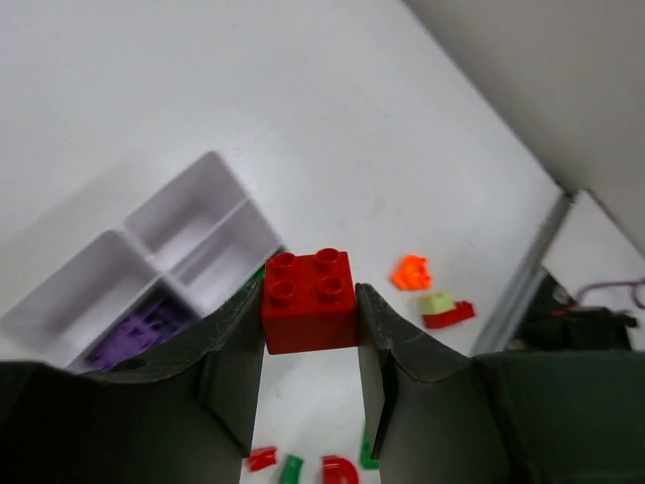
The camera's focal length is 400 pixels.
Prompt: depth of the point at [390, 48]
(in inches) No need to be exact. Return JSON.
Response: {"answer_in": 23}

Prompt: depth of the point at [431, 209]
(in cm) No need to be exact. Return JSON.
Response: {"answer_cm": 56}

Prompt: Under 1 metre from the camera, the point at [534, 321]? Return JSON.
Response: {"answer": true}

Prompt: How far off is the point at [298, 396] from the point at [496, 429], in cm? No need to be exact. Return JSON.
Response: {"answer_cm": 44}

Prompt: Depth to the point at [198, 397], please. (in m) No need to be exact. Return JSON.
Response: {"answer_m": 0.07}

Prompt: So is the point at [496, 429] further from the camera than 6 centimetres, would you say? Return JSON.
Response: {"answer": false}

